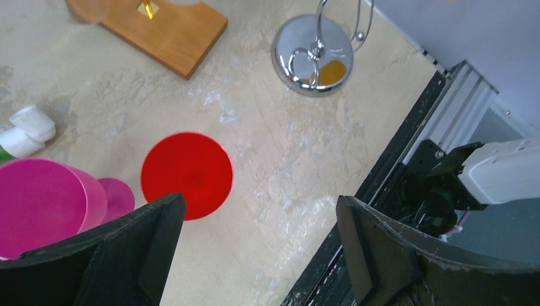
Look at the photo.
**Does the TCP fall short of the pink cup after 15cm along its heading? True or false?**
False.

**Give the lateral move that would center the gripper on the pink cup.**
22.7cm to the left.

